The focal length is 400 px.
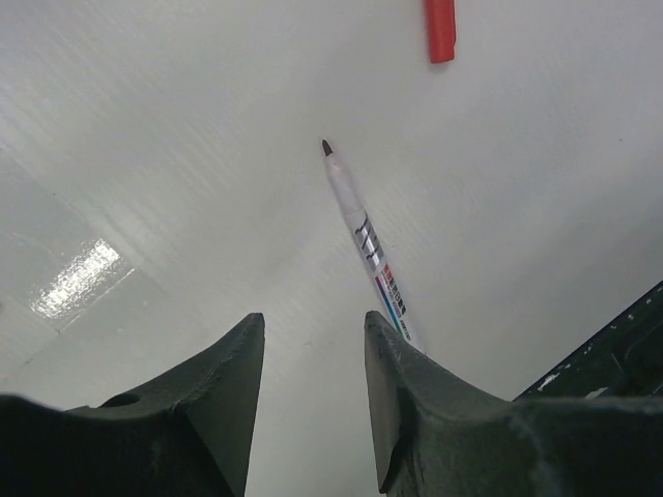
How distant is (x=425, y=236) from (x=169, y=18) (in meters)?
0.152

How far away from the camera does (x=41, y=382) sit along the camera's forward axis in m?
0.193

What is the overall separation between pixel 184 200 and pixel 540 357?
0.752 feet

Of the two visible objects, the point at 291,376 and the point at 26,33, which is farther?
the point at 291,376

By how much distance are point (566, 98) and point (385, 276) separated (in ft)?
0.429

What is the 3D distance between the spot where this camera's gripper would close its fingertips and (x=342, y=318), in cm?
7.0

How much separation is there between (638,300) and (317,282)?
0.693 ft

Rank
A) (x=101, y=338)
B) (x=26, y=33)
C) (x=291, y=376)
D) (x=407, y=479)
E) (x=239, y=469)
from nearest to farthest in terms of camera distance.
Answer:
(x=407, y=479), (x=239, y=469), (x=26, y=33), (x=101, y=338), (x=291, y=376)

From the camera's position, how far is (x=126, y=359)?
199mm

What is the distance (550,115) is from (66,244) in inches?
9.55

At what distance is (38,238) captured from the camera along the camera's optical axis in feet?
0.573

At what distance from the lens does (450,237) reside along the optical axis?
0.216 m

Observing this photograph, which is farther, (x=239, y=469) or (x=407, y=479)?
(x=239, y=469)

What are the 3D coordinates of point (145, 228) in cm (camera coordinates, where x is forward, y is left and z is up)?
(18.3, 8.7, 1.1)

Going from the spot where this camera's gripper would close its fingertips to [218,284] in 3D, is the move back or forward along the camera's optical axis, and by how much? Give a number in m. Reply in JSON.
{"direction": "forward", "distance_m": 0.049}

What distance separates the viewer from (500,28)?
0.618 ft

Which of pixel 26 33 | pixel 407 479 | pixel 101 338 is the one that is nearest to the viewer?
pixel 407 479

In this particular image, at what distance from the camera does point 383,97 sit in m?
0.187

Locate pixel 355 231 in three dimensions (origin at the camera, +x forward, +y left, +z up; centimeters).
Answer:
(20.3, -1.0, 1.0)

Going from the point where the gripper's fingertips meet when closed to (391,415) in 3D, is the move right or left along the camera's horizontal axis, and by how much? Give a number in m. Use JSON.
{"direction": "right", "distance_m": 0.019}

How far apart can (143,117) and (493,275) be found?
19.4 centimetres

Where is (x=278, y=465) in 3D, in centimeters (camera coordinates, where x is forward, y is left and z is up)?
(23.7, 3.5, -12.6)

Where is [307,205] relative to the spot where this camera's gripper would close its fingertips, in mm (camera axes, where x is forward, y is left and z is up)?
(46, 6, 47)

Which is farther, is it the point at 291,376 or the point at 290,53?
the point at 291,376

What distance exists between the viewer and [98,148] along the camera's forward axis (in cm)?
16.9

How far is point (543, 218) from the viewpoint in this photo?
0.224m

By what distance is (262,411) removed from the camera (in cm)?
22.3
